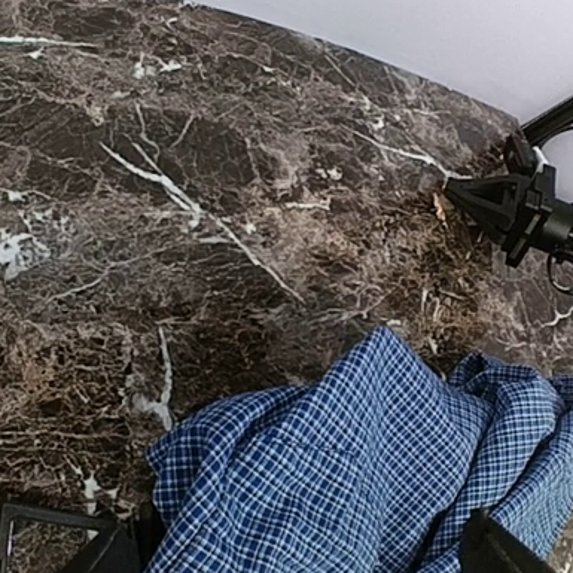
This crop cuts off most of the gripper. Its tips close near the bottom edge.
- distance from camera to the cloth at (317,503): 0.23 m.
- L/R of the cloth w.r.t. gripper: Right.
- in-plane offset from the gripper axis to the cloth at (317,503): 0.02 m to the right, then 0.10 m down.
